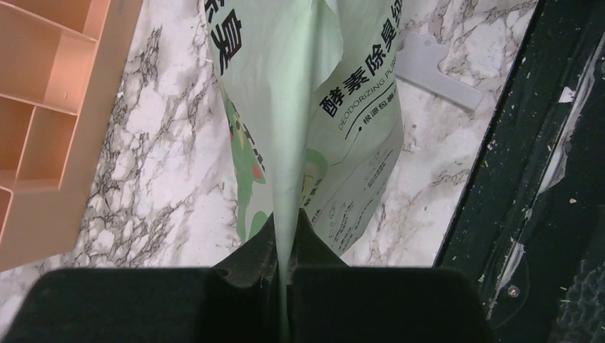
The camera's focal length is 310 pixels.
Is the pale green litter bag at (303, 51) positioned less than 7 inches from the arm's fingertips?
yes
